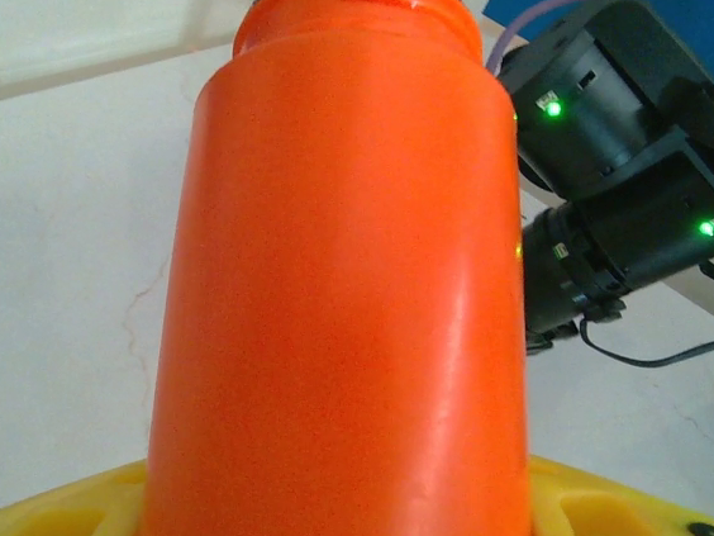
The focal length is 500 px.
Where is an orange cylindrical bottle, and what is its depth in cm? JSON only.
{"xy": [338, 449], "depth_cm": 5.2}
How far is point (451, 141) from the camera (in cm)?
6.2
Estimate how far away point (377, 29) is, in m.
0.067
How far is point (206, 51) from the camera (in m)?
0.574
